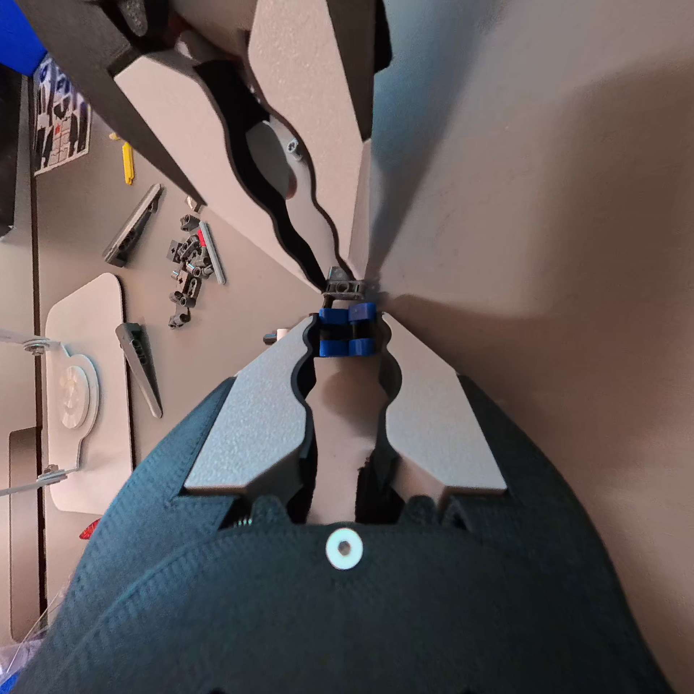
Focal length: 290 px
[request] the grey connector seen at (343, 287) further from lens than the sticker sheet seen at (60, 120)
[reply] No.
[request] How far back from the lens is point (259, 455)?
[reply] 0.069m.
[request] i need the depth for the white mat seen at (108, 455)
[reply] 0.269m.
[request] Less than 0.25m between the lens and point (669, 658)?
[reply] Yes.
